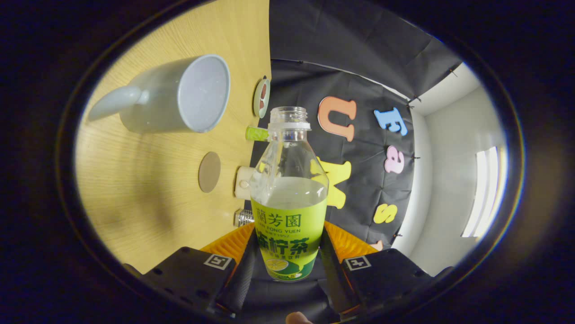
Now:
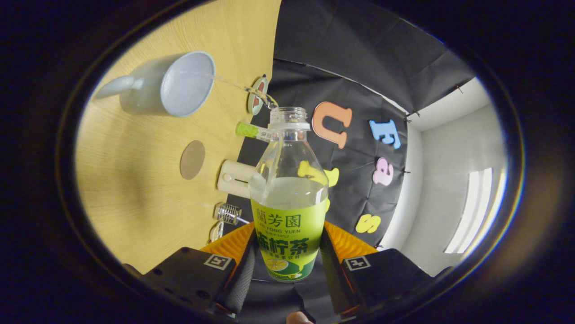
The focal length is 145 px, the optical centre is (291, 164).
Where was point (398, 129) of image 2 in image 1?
[403, 116]
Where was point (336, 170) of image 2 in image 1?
[347, 163]
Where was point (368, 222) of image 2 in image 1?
[385, 211]
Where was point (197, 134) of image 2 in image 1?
[210, 145]
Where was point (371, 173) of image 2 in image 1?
[383, 162]
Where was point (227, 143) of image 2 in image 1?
[239, 150]
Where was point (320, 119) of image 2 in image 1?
[326, 115]
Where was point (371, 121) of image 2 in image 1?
[375, 111]
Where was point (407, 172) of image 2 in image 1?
[417, 157]
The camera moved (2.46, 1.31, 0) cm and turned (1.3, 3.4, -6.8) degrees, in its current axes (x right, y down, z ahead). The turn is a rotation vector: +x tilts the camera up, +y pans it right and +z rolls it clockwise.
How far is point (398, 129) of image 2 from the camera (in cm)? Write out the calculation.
Same point in image 1: (403, 116)
Lens distortion: too large to triangulate
Depth ≈ 106.7 cm
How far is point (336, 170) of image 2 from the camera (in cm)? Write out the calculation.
Same point in image 1: (347, 163)
Lens distortion: small
With the camera's turn undone = (347, 163) rotated by (-1.3, -3.4, 6.8) degrees = (337, 172)
Shift in y = 172 - 170 = 2 px, too small to triangulate
Depth ≈ 90.8 cm
